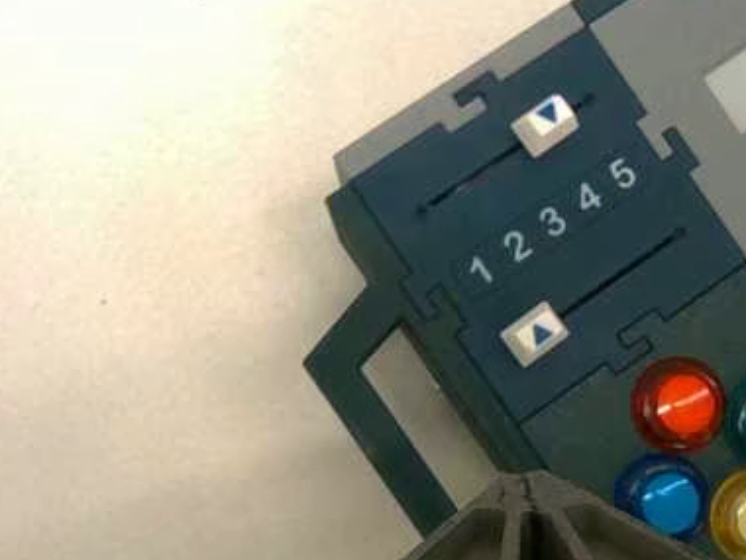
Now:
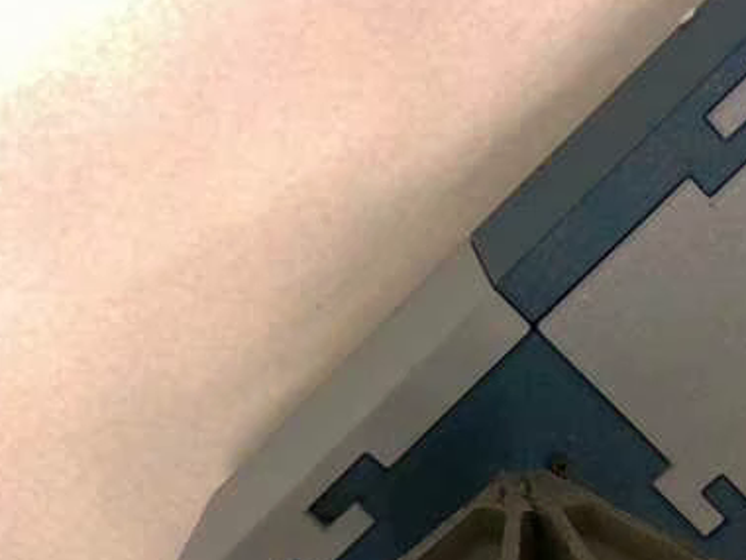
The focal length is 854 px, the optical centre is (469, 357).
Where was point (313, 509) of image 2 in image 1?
[455, 96]
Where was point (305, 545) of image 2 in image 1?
[446, 114]
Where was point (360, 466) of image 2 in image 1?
[485, 77]
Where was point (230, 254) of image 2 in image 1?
[387, 73]
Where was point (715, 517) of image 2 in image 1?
[668, 150]
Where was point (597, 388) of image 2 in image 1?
[614, 64]
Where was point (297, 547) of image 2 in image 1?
[442, 114]
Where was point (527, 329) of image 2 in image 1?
[583, 25]
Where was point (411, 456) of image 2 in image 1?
[514, 78]
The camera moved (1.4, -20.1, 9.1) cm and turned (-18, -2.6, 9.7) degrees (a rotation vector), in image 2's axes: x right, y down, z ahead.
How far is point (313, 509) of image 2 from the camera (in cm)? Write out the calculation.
Same point in image 1: (455, 96)
Lens distortion: small
Corrected for the turn = (455, 96) rotated by (18, 2.6, -9.7) degrees = (418, -235)
Shift in y = -235 - 509 = -744 px
Pixels from centre = -235 - 357 = -592 px
Depth = (focal length * move down - pixels from centre * move ahead) / shift = (854 * (-20.1) - (-592) * 9.1) / (-744) = (-17165.4 - (-5387.2)) / (-744) = -11778.2 / (-744) = 15.8 cm
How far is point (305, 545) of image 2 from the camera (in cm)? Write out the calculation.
Same point in image 1: (446, 114)
Lens distortion: small
Corrected for the turn = (446, 114) rotated by (18, 2.6, -9.7) degrees = (412, -209)
Shift in y = -209 - 545 = -754 px
Pixels from centre = -209 - 357 = -566 px
Depth = (focal length * move down - pixels from centre * move ahead) / shift = (854 * (-20.1) - (-566) * 9.1) / (-754) = (-17165.4 - (-5150.6)) / (-754) = -12014.8 / (-754) = 15.9 cm
